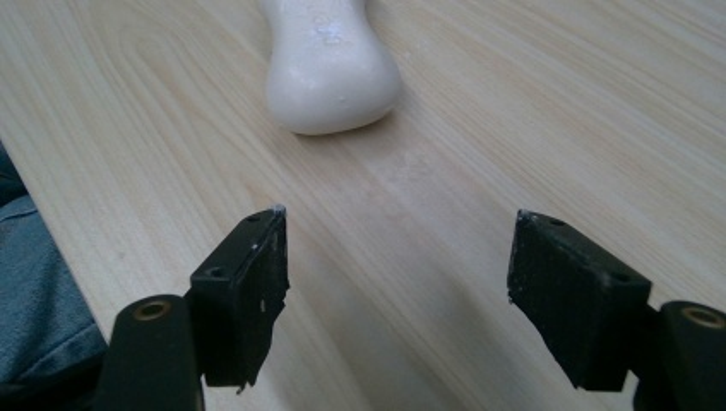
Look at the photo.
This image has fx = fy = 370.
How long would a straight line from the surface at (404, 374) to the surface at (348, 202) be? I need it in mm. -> ~64mm
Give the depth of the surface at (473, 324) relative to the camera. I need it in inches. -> ~5.0in
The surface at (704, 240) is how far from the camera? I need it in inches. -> ~5.4in
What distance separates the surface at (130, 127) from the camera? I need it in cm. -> ~16.1cm
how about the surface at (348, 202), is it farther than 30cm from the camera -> nope
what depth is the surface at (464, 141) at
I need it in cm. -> ~15.4cm
